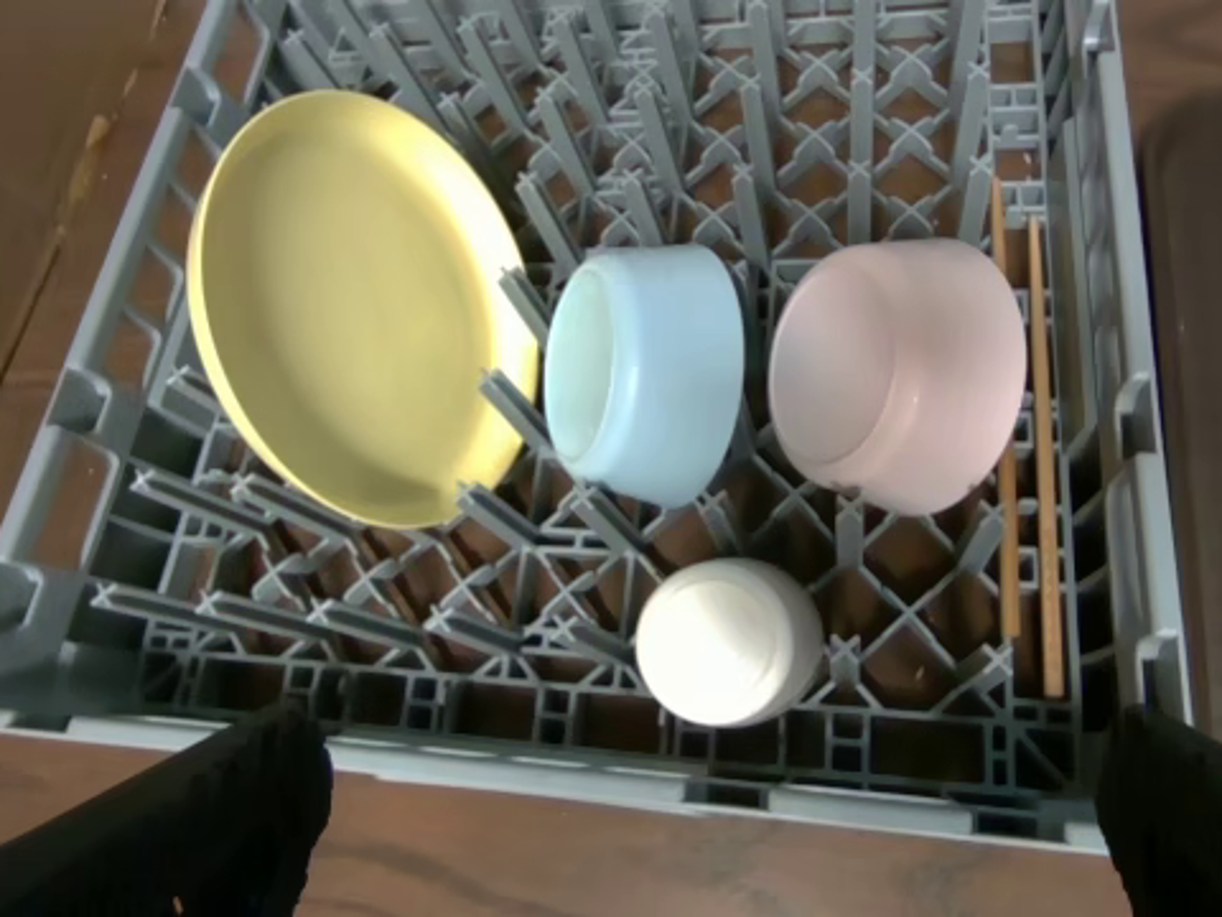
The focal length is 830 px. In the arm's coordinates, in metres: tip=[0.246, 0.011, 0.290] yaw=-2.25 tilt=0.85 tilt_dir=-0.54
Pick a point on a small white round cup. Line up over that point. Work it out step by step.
Small white round cup: pixel (731, 632)
Spot straight below the gripper: (797, 780)
Gap right in the picture ≈ -0.018 m
Gap up in the picture ≈ 0.047 m
Picture right, in the arm's axes = (cos(yaw), sin(yaw)) = (cos(-2.25), sin(-2.25)) = (-0.628, -0.778)
Picture up, in the arm's axes = (-sin(yaw), cos(yaw)) = (0.778, -0.628)
Move = gap right * picture right + gap up * picture up = -0.018 * (-0.628, -0.778) + 0.047 * (0.778, -0.628) = (0.048, -0.016) m
Goal = tip + move = (0.246, 0.011) + (0.048, -0.016) = (0.294, -0.005) m
Length of the move = sqrt(0.048^2 + (-0.016)^2) = 0.051 m
Lined up already (within 0.02 m)? 0.051 >= 0.02, so no
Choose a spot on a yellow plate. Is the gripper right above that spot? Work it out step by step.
Yellow plate: pixel (352, 253)
Spot straight below the gripper: (797, 780)
Gap right in the picture ≈ -0.180 m
Gap up in the picture ≈ 0.211 m
Picture right, in the arm's axes = (cos(yaw), sin(yaw)) = (cos(-2.25), sin(-2.25)) = (-0.628, -0.778)
Picture up, in the arm's axes = (-sin(yaw), cos(yaw)) = (0.778, -0.628)
Move = gap right * picture right + gap up * picture up = -0.180 * (-0.628, -0.778) + 0.211 * (0.778, -0.628) = (0.277, 0.008) m
Goal = tip + move = (0.246, 0.011) + (0.277, 0.008) = (0.523, 0.019) m
Length of the move = sqrt(0.277^2 + 0.008^2) = 0.277 m
Lined up (within 0.02 m)? 0.277 >= 0.02, so no
